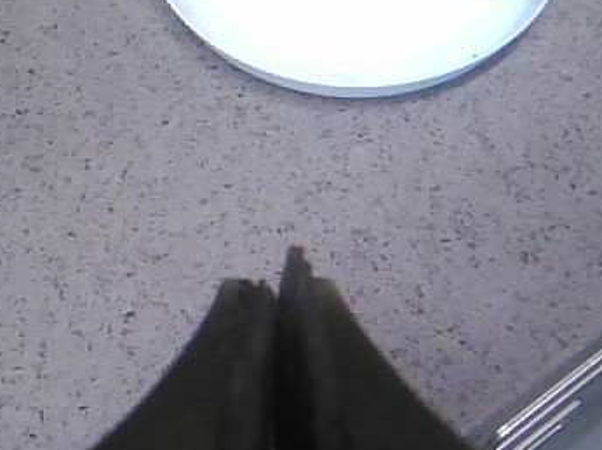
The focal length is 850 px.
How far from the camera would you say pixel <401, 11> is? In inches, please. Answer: 14.2 in
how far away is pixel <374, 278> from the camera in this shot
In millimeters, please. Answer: 307 mm
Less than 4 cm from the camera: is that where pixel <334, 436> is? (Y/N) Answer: N
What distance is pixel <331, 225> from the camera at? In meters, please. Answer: 0.316 m
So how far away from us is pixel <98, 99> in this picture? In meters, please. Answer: 0.344 m
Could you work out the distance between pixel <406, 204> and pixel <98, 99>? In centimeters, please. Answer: 13.2 cm
